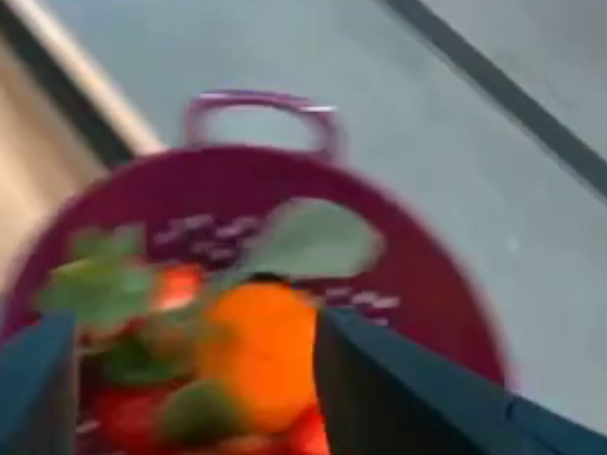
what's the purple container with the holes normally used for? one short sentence It's used for rinsing and draining food.
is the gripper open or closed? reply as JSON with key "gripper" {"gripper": "open"}
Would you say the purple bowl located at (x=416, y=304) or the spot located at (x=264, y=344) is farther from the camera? Of the purple bowl located at (x=416, y=304) and the spot located at (x=264, y=344), the more remote from the camera is the purple bowl.
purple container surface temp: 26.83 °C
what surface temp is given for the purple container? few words 26.83 °C
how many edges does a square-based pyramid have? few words eight edges
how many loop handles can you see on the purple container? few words just one
